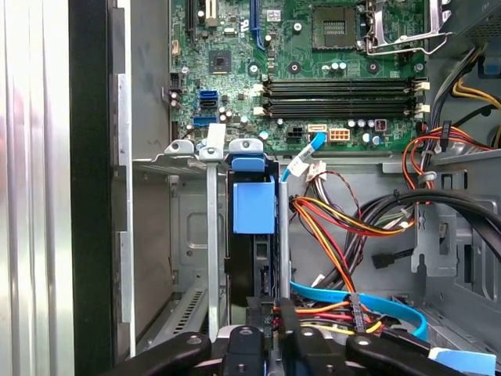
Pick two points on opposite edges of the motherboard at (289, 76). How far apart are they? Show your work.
Physical size ≈ 24.3 cm
Edge pixels: (170, 76), (424, 76)
Size in the image = 424 - 170 = 254 px
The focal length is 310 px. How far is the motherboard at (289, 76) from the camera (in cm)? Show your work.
Distance from the camera = focal length × physical size / size in the image = 310 × 24.3 / 254 = 29.7 cm
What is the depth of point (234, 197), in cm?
15.8
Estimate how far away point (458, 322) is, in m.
0.252
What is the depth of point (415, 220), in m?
0.254
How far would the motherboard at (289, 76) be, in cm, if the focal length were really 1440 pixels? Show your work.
Distance from the camera = focal length × physical size / size in the image = 1440 × 24.3 / 254 = 137.8 cm
